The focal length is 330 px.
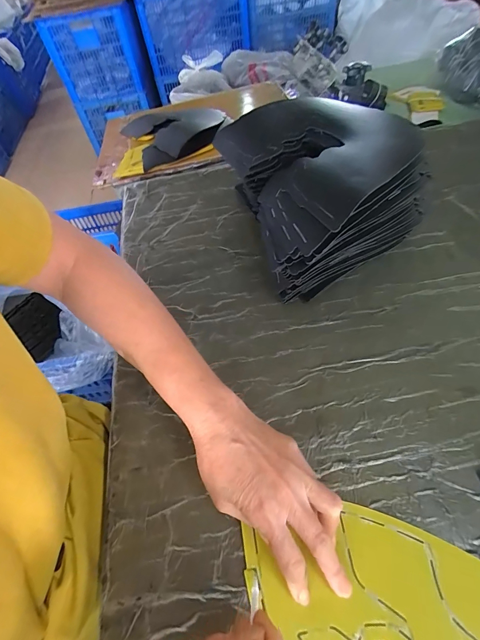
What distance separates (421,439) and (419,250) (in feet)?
0.88

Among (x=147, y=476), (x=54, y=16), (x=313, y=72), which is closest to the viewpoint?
(x=147, y=476)

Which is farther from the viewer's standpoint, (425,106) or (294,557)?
(425,106)

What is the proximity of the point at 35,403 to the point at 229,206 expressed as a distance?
0.42 m

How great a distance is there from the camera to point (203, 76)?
116.9cm

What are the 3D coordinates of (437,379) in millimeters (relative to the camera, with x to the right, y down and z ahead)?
(211, 63, 348)

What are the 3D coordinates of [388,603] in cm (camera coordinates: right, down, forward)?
(11.2, 21.3, 24.5)

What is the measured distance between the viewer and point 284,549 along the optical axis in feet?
0.77

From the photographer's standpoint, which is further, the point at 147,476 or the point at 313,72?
the point at 313,72

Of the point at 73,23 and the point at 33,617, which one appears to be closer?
the point at 33,617

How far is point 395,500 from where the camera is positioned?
11.32 inches

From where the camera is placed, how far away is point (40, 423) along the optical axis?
0.761 ft

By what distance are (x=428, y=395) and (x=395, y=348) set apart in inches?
2.36

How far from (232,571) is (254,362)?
0.19 m

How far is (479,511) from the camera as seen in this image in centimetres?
27.8

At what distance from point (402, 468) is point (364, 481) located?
0.04 meters

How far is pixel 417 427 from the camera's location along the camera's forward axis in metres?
0.32

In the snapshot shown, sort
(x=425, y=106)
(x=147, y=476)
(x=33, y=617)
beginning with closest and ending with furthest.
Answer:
(x=33, y=617) → (x=147, y=476) → (x=425, y=106)

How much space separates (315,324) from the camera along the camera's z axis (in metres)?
0.40

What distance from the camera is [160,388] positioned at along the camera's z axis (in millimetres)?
281

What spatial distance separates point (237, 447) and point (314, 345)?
0.569ft

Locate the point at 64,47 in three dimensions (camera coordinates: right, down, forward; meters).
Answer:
(-0.871, -1.354, 1.616)

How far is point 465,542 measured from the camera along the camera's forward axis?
26.6cm
